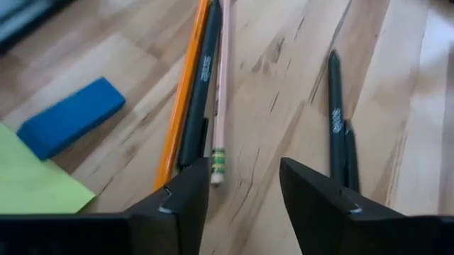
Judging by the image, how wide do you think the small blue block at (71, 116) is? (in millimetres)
The real-world width of the small blue block at (71, 116) is close to 21 mm.
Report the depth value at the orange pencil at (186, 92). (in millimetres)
The orange pencil at (186, 92) sits 144 mm from the camera.
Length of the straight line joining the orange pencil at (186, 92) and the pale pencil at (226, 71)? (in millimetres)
The estimated distance from the pale pencil at (226, 71) to the orange pencil at (186, 92) is 36 mm.
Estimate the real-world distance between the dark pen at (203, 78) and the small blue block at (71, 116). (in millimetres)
In the real scene, the dark pen at (203, 78) and the small blue block at (71, 116) are separated by 78 mm, point to point.
